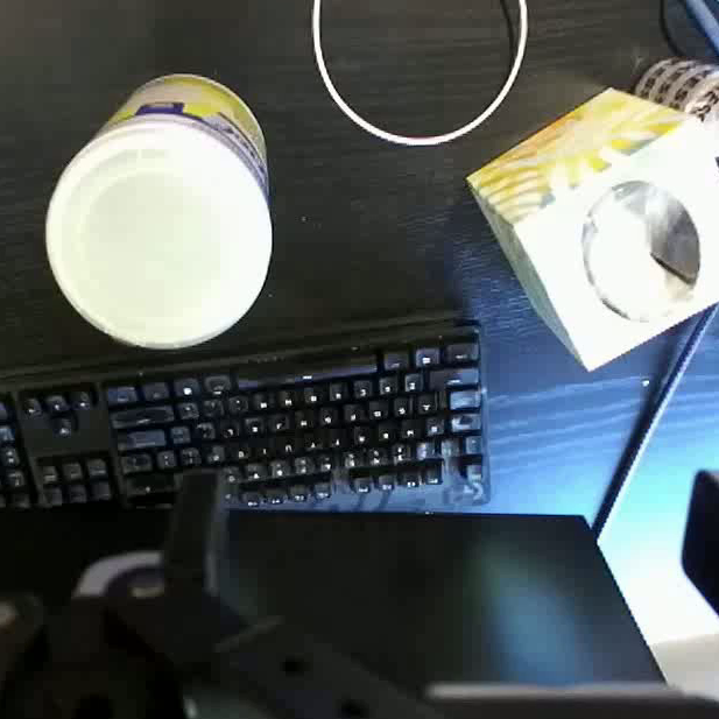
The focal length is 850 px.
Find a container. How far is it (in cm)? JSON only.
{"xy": [157, 213], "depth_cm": 40.1}
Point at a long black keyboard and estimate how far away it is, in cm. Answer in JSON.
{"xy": [333, 423], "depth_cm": 64.8}
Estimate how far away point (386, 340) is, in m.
0.649
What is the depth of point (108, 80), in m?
0.565
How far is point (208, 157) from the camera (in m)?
0.398
